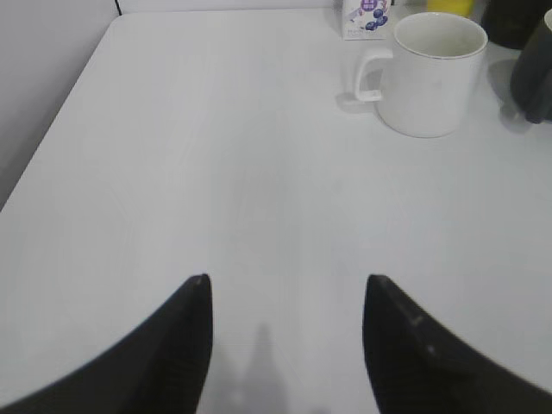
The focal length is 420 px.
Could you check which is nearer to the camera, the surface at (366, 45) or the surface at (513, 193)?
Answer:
The surface at (513, 193)
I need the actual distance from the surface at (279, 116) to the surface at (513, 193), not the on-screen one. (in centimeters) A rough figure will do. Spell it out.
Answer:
Twenty-three centimetres
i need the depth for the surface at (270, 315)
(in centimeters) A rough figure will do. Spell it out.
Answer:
Thirty centimetres
